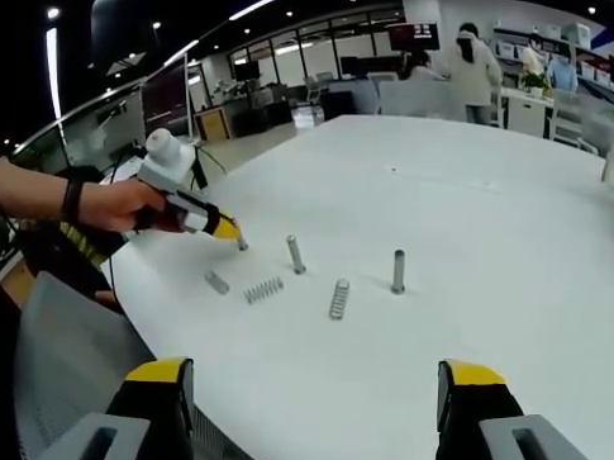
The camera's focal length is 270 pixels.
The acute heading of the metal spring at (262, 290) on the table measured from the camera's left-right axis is 29°.
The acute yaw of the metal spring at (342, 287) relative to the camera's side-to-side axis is 74°.
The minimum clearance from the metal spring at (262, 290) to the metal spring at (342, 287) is 2.8 inches.
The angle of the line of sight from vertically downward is 57°.
